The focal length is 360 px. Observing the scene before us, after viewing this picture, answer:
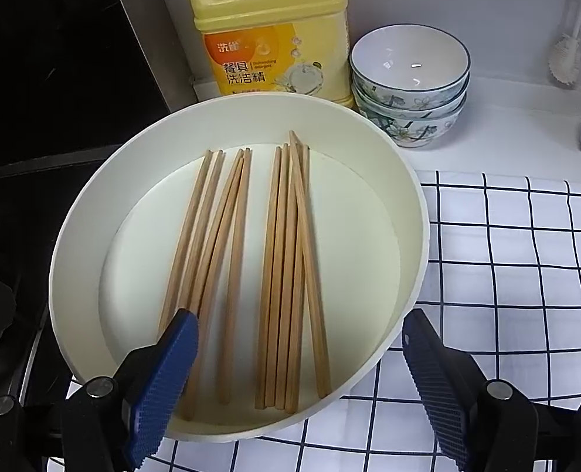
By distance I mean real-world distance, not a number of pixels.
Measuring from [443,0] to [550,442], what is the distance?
1.298ft

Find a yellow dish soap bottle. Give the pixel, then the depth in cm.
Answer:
(275, 26), 27.5 cm

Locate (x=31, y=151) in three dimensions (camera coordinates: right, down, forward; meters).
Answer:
(-0.414, -0.133, 0.457)

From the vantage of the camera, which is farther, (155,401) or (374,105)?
(374,105)

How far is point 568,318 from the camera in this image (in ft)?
0.762

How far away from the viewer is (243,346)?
0.249m

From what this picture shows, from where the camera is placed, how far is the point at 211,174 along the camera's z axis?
337 mm

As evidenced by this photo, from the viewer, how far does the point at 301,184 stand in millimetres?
315

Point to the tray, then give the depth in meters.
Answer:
(76,231), 0.278 meters

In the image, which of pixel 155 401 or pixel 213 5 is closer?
pixel 155 401

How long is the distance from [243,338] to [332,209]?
0.420 feet

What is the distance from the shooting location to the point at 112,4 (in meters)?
0.264

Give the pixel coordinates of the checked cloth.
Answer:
(563, 290)

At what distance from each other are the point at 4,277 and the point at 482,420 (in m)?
0.411

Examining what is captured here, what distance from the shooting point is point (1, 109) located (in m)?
0.377

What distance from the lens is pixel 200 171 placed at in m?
0.344

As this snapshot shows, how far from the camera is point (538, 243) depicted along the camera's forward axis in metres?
0.273

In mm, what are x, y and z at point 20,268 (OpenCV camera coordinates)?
(-284, 35, 301)

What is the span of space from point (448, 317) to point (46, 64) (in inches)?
19.43

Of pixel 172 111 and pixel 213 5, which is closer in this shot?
pixel 213 5
